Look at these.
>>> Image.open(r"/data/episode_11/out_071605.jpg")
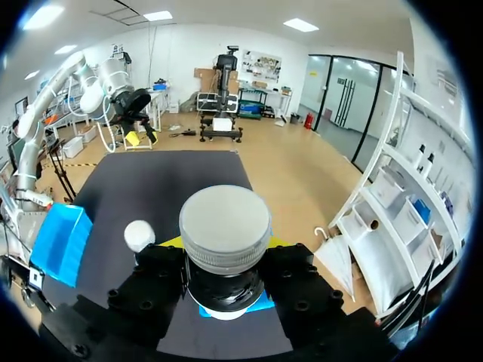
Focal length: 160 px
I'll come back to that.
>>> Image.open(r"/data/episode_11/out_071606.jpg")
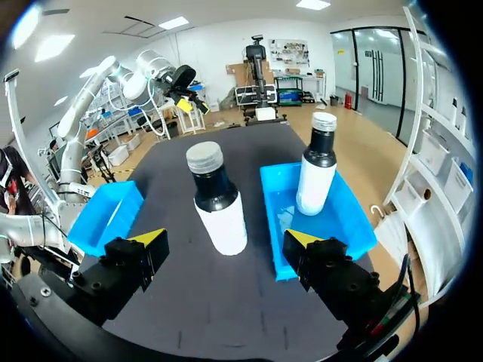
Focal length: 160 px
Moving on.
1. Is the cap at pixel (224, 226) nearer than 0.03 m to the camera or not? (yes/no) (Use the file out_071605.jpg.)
no
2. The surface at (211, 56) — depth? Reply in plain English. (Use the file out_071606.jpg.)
3.17 m.
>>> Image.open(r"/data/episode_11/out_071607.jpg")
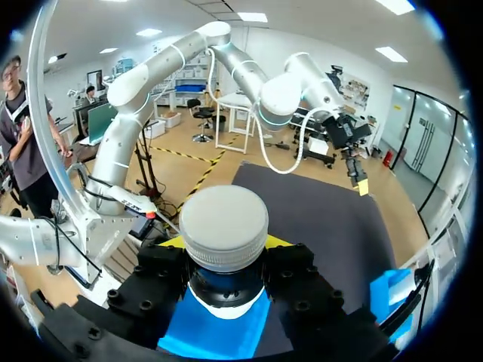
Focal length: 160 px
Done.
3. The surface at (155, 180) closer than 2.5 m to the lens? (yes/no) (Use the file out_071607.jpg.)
yes
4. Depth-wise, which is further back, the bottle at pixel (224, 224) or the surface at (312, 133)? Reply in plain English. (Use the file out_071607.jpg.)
Farther: the surface at (312, 133)
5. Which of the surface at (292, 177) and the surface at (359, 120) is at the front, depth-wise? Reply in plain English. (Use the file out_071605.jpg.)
The surface at (292, 177) is nearer.
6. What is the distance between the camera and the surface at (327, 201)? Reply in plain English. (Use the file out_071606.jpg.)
Around 0.32 m.
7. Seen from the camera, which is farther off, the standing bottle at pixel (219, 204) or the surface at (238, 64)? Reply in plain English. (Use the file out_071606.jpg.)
The surface at (238, 64), I'd say.
